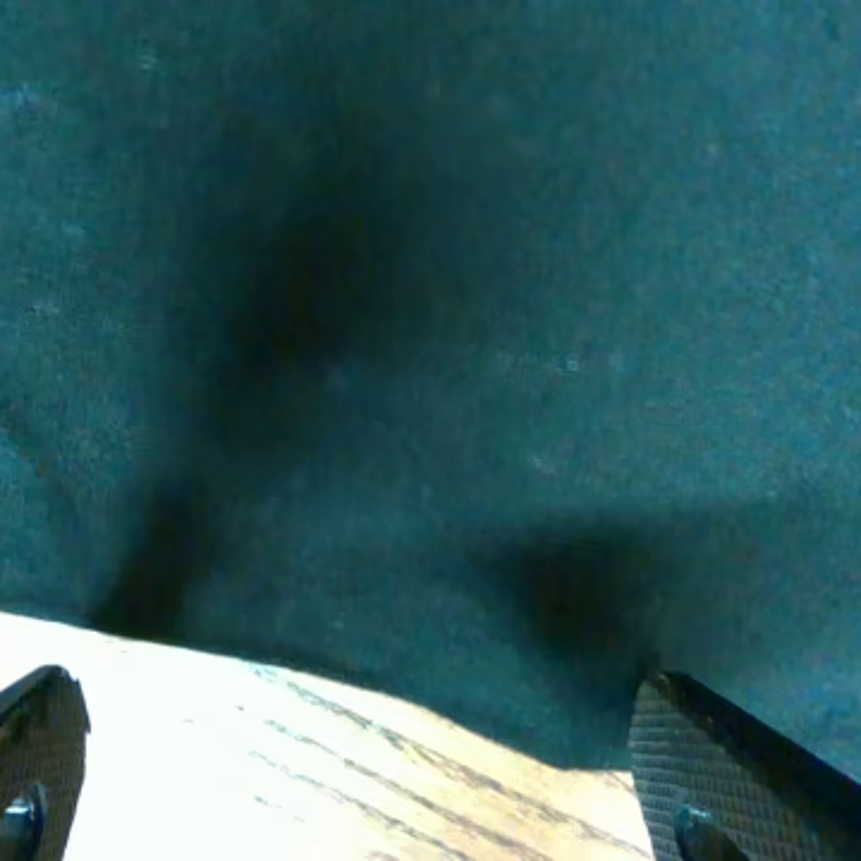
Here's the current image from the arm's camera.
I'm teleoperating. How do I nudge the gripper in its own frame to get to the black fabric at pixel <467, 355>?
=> 12 mm to the right, then 43 mm up, then 9 mm forward
